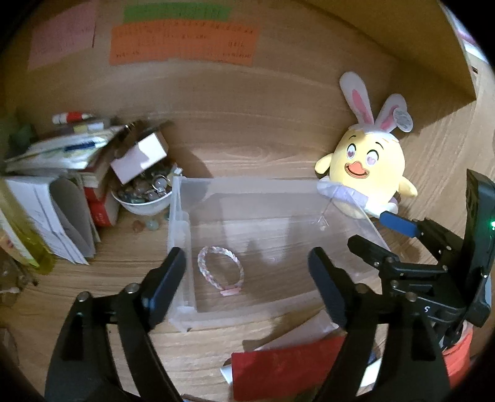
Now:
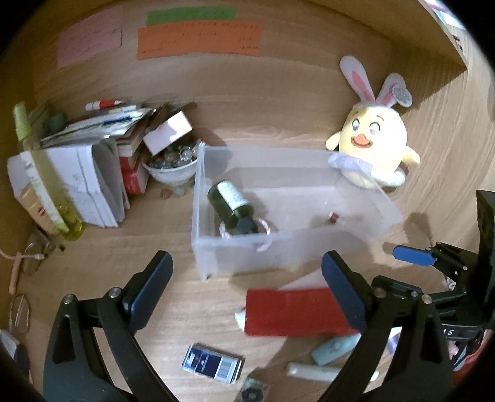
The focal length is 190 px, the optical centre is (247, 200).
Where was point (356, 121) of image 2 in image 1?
[352, 146]
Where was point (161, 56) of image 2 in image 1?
[137, 62]
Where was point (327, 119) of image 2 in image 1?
[319, 139]
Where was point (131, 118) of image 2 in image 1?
[95, 144]
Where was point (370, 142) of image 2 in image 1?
[366, 172]
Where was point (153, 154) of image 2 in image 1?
[123, 182]
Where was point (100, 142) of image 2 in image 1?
[59, 177]
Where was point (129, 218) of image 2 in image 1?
[100, 253]
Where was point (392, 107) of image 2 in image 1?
[391, 131]
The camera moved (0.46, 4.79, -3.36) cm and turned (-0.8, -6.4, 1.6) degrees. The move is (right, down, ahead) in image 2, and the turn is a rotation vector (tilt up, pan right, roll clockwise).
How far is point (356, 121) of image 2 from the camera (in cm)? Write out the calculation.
Match in image 1: (352, 146)
Lens distortion: too large to triangulate
Estimated depth ≈ 30.6 cm
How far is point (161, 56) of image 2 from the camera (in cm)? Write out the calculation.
Match in image 1: (137, 62)
Lens distortion: too large to triangulate
Estimated depth ≈ 22.1 cm
